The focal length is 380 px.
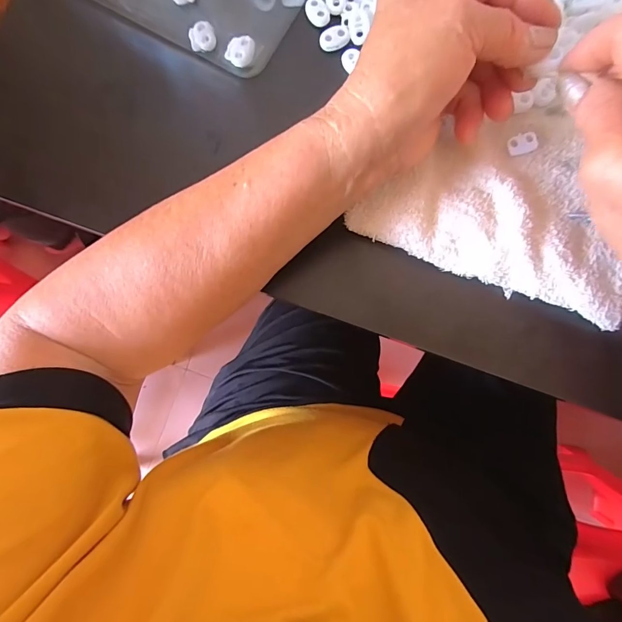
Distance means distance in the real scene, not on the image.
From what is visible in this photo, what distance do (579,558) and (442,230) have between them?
1.729ft

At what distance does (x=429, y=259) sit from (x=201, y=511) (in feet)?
0.660

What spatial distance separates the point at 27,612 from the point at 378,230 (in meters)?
0.250

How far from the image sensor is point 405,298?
0.265m

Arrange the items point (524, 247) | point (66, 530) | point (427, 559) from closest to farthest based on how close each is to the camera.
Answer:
point (66, 530) < point (427, 559) < point (524, 247)

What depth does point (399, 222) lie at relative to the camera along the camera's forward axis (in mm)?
249

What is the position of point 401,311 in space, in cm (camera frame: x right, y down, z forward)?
(6.1, 0.0, 25.9)

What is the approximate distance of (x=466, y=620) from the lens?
0.586ft

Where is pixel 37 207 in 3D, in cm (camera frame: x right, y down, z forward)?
(-20.1, -7.6, 28.2)

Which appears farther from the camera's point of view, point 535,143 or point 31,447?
point 535,143

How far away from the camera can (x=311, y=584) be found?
181 millimetres

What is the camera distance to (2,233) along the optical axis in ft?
3.448

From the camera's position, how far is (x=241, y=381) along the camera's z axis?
1.437ft

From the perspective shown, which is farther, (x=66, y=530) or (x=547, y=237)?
(x=547, y=237)

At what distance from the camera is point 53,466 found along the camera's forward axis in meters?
0.185

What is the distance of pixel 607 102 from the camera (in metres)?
0.182

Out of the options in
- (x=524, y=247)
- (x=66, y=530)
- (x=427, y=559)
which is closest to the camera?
(x=66, y=530)

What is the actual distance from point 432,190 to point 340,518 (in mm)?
208

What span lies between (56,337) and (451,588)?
0.250 metres

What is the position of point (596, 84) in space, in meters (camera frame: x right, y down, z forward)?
(0.141, -0.112, 0.189)

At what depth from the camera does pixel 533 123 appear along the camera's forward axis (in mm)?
256
